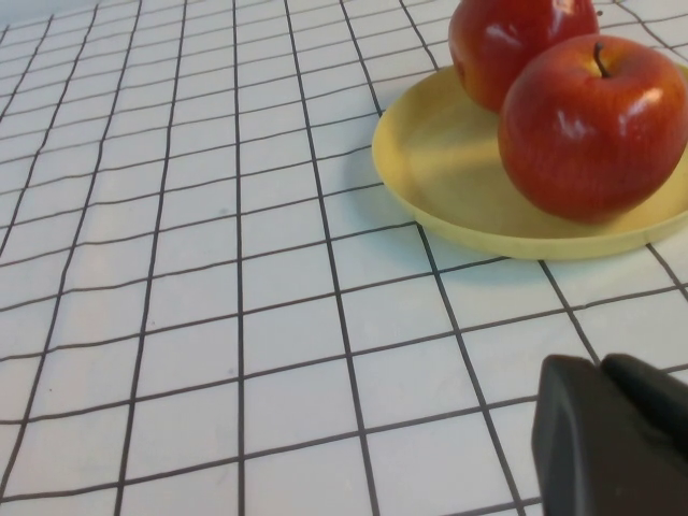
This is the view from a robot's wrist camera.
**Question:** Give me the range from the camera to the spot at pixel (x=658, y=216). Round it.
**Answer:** 30cm.

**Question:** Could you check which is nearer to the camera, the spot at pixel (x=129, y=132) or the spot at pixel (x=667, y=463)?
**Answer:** The spot at pixel (x=667, y=463).

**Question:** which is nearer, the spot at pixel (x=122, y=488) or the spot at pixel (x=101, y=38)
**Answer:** The spot at pixel (x=122, y=488).

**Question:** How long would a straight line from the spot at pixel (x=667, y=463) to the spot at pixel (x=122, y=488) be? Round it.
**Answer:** 22cm.

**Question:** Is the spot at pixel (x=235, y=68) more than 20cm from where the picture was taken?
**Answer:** Yes.

